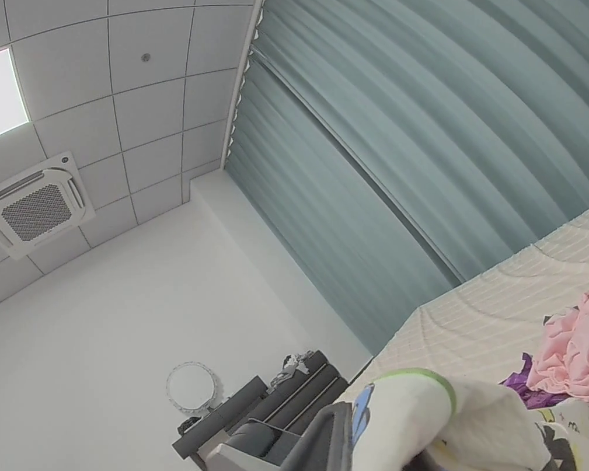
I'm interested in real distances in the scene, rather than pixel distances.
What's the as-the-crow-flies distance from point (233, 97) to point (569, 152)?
approximately 2.81 meters

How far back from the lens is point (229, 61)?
approximately 2.50 meters

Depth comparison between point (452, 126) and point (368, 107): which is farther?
point (368, 107)

